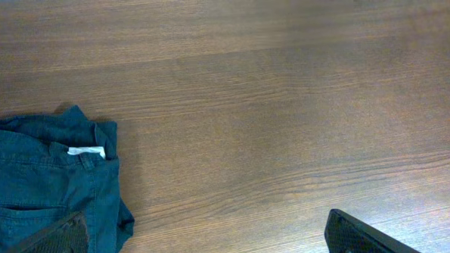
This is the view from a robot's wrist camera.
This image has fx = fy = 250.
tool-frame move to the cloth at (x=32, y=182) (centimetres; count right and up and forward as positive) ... (-23.5, -12.6, 19.3)
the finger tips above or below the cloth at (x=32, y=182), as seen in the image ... below
